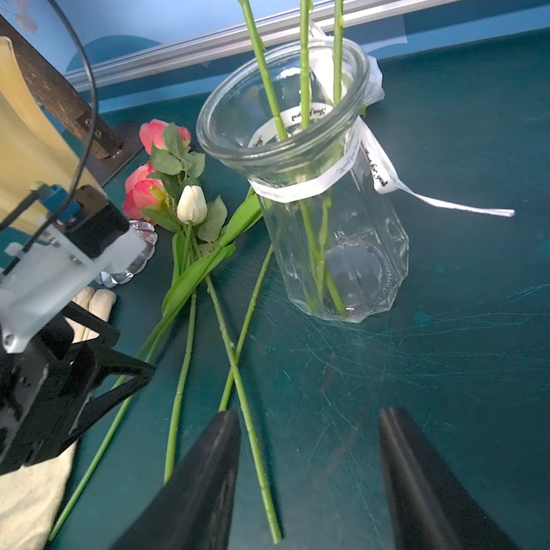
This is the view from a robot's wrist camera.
Input: My fingers vs the white tulip at [190, 207]: how far apart, left to right?
Output: 135 mm left.
Input: how much left or right till im lined up with the stem at [228, 388]
Output: 67 mm left.
